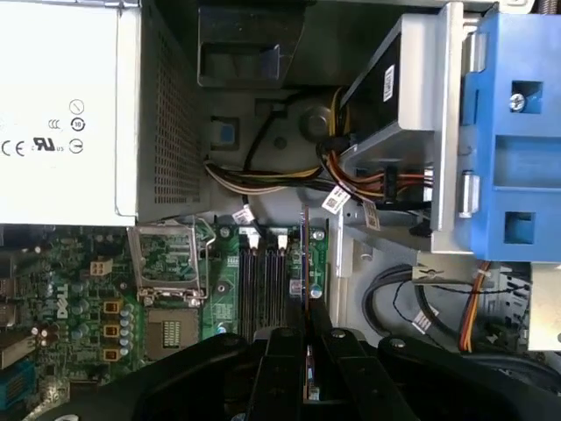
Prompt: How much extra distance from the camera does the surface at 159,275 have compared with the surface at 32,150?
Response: My estimate is 14.5 centimeters.

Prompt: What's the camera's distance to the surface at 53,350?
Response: That's 26.5 centimeters.

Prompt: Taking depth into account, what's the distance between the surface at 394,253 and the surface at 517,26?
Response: Somewhere around 9.6 centimeters.

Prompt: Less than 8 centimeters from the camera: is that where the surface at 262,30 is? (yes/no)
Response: No

